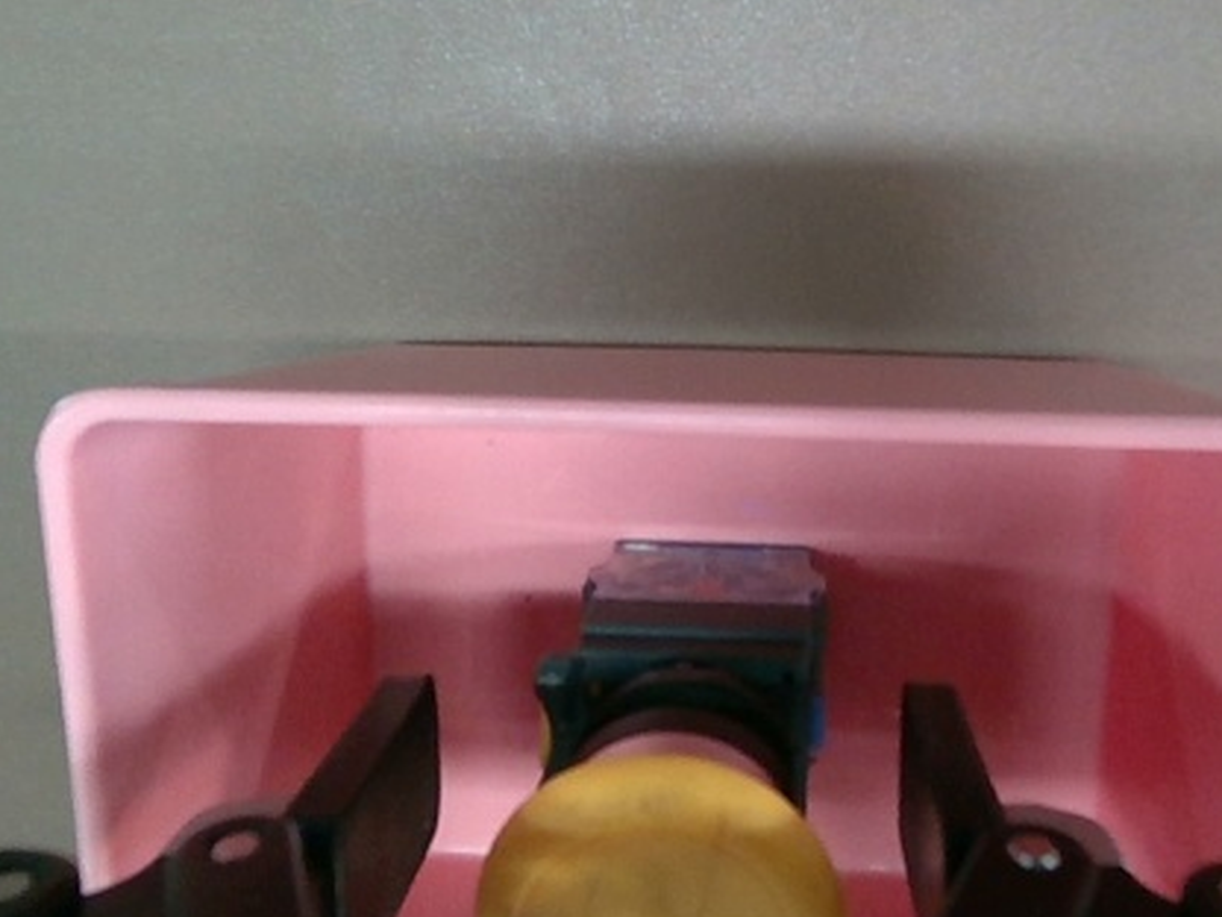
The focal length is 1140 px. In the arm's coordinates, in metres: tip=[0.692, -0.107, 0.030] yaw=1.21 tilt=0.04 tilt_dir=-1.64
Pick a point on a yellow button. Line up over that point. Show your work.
Yellow button: at (659, 900)
Going straight down, the gripper lands at: (675, 738)
Offset right in the image ≈ 0.003 m
Offset up in the image ≈ 0.007 m (measured parallel to the ground, though from here the point appears below the landing spot)
Image right, in the arm's axes = (cos(yaw), sin(yaw)) = (cos(1.21), sin(1.21)) = (0.353, 0.936)
Image up, in the arm's axes = (-sin(yaw), cos(yaw)) = (-0.936, 0.353)
Move = offset right × image right + offset up × image up = 0.003 × (0.353, 0.936) + 0.007 × (-0.936, 0.353) = (-0.005, 0.005) m
New position = tip + move = (0.692, -0.107) + (-0.005, 0.005) = (0.687, -0.102) m
Distance to move = √((-0.005)² + 0.005²) = 0.007 m
Lined up before moving (within 0.02 m)? 0.007 < 0.02, so yes
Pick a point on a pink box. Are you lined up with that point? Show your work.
Pink box: at (712, 427)
Going straight down, the gripper lands at: (675, 738)
Offset right in the image ≈ 0.009 m
Offset up in the image ≈ 0.054 m
Image right, in the arm's axes = (cos(yaw), sin(yaw)) = (cos(1.21), sin(1.21)) = (0.353, 0.936)
Image up, in the arm's axes = (-sin(yaw), cos(yaw)) = (-0.936, 0.353)
Move = offset right × image right + offset up × image up = 0.009 × (0.353, 0.936) + 0.054 × (-0.936, 0.353) = (-0.047, 0.027) m
New position = tip + move = (0.692, -0.107) + (-0.047, 0.027) = (0.645, -0.080) m
Distance to move = √((-0.047)² + 0.027²) = 0.054 m
Lined up (within 0.02 m)? 0.054 ≥ 0.02, so no
